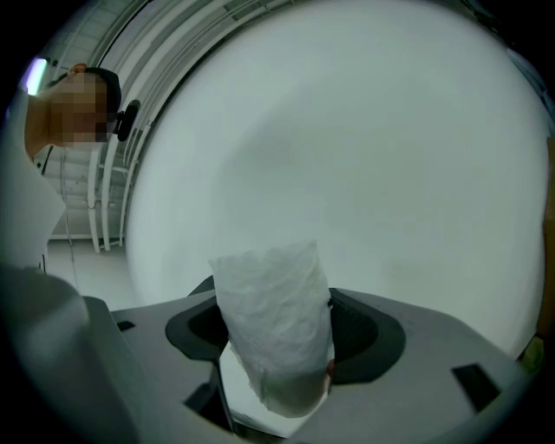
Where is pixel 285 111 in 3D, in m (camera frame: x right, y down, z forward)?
(0.016, -0.235, 0.228)

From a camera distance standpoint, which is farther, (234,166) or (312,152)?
(234,166)

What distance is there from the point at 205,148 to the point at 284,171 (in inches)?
11.35

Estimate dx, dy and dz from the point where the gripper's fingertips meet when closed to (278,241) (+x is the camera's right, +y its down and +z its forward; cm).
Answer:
(0.8, -1.9, 12.3)

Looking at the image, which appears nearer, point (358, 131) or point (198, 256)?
point (358, 131)

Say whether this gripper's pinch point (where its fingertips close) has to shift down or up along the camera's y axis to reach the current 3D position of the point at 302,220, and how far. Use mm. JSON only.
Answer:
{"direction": "up", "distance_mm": 56}

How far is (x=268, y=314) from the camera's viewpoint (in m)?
0.066

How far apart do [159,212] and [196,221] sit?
0.351 metres

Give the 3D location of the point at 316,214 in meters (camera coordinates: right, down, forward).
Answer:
(0.062, -0.012, 0.203)

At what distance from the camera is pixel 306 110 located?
210 millimetres

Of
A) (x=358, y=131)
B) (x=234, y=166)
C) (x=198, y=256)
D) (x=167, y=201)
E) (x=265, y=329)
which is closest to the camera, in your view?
(x=265, y=329)

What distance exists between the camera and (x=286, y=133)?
227 mm

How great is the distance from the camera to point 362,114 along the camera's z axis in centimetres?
16.8

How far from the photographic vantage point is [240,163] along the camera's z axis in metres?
0.272

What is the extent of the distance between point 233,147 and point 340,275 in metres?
0.349

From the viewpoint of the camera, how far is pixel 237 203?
27.2 cm

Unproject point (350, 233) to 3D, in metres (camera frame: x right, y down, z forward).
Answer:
(0.109, 0.017, 0.182)

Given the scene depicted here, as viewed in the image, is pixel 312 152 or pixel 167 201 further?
pixel 167 201

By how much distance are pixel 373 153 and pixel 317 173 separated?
9.7 cm

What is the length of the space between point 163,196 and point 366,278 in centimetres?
74.4

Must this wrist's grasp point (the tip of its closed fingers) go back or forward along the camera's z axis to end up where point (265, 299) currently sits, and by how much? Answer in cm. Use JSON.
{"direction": "back", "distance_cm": 3.9}

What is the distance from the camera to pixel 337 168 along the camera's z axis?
0.624 feet

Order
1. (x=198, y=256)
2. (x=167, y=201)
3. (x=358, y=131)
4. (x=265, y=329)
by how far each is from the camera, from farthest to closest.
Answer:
(x=167, y=201)
(x=198, y=256)
(x=358, y=131)
(x=265, y=329)

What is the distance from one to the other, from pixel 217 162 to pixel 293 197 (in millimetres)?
235

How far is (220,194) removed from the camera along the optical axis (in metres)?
0.295

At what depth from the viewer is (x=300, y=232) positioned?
0.214m

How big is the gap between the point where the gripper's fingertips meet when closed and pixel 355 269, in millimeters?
145
